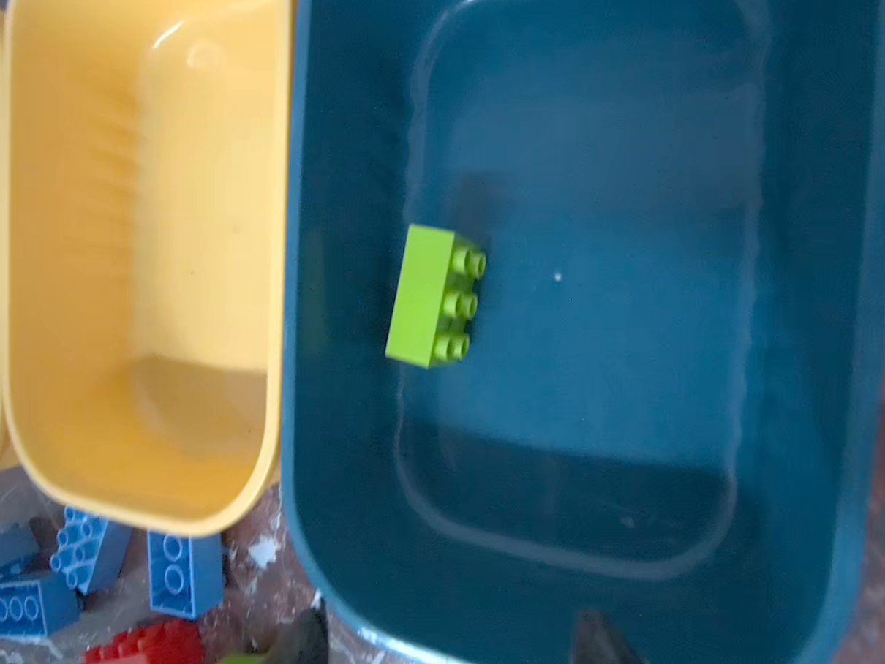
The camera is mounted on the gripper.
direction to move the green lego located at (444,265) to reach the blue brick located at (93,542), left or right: left
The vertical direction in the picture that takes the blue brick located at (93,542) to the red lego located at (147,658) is down.
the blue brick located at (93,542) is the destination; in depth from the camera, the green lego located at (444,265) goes farther
